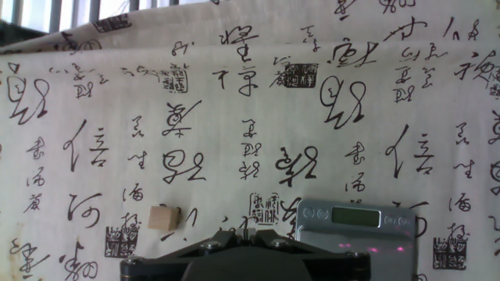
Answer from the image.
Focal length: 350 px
[request] Looking at the block at 164,215, how wide is it?
A. 0.7 centimeters
B. 1.4 centimeters
C. 2.5 centimeters
[reply] C
[request] So how far away from us is the block at 164,215 in this picture?
A. 31.3 centimeters
B. 15.6 centimeters
[reply] A
[request] How far does the camera sit from the scale at 341,227?
A. 31.4 centimeters
B. 62.9 centimeters
[reply] A
